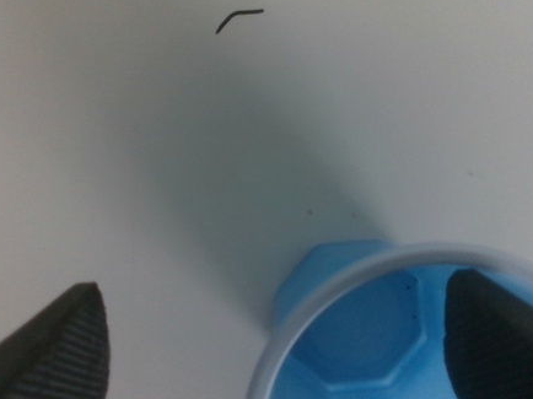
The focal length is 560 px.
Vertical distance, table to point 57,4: 0.0 cm
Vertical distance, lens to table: 18.1 cm
